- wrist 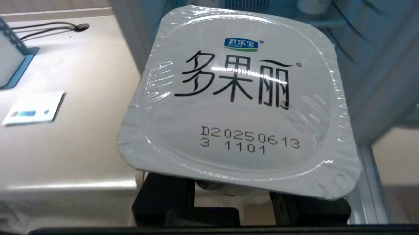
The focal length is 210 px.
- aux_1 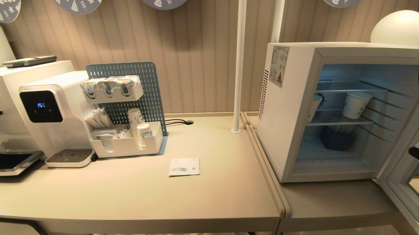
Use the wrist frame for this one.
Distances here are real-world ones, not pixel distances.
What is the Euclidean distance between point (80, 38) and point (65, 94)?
27.7 cm

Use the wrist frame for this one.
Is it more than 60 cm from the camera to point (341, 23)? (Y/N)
N

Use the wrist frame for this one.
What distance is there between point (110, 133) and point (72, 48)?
41.6 cm

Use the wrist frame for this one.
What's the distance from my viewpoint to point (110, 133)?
48.6 cm

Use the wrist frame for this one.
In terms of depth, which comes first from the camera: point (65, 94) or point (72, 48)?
point (65, 94)

